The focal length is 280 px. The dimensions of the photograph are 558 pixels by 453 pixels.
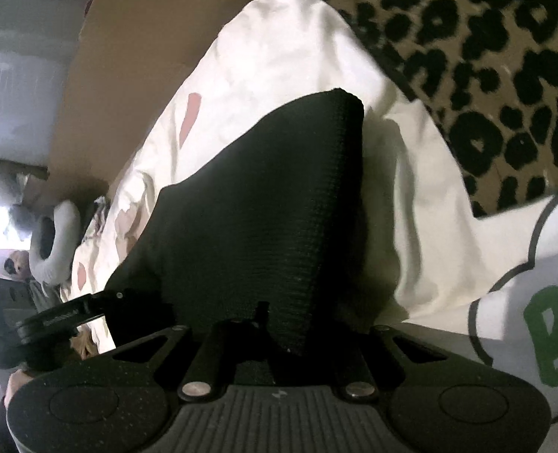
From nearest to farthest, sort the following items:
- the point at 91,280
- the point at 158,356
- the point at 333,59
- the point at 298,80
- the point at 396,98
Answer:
the point at 158,356 < the point at 396,98 < the point at 333,59 < the point at 298,80 < the point at 91,280

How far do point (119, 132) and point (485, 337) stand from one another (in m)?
0.673

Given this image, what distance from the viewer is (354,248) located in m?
0.144

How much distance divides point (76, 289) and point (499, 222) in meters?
0.862

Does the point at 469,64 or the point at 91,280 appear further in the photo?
the point at 91,280

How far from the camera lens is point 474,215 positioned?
10.0 cm

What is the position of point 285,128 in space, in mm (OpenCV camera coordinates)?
(3, -48, 132)

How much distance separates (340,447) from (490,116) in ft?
0.438

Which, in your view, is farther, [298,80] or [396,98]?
[298,80]

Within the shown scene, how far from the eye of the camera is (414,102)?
132 mm

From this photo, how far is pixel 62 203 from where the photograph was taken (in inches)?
26.03

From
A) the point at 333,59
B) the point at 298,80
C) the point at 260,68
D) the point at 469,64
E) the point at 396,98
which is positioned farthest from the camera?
the point at 260,68

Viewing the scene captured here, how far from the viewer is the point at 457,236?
0.109 m

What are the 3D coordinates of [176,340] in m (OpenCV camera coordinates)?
(-0.031, 0.034, 0.074)

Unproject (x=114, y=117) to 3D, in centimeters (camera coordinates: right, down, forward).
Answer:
(-33.9, -23.1, 47.3)

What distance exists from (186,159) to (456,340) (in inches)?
12.57

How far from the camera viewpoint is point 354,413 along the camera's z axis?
0.046 meters

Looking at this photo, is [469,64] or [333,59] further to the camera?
[333,59]

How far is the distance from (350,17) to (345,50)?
0.148 feet

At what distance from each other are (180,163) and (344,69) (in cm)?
23.6

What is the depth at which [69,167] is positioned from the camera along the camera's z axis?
588mm

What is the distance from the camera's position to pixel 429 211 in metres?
0.121

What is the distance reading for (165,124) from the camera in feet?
1.271
